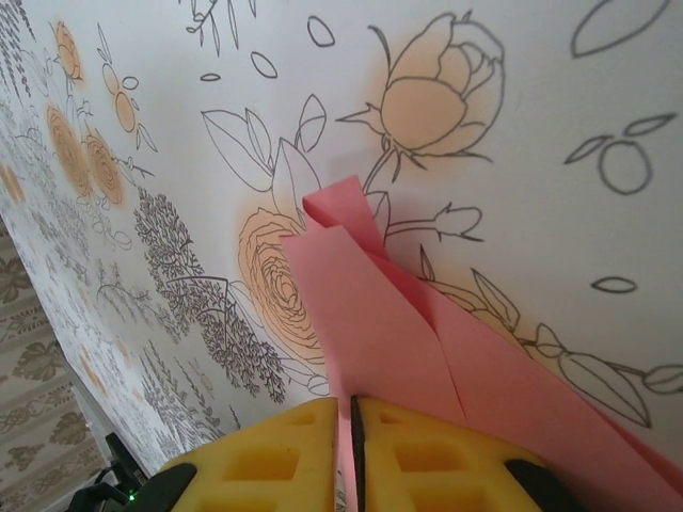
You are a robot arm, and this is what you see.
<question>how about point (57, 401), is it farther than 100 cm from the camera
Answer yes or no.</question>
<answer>no</answer>
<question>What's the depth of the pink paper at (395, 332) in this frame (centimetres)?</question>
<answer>I'd estimate 7.5 cm.</answer>
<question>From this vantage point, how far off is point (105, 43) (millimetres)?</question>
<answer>115 mm from the camera.</answer>
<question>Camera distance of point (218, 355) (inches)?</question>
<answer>Around 5.7 in.</answer>
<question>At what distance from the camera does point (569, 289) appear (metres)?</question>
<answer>Roughly 0.051 m.</answer>
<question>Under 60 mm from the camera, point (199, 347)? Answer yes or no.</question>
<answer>no</answer>
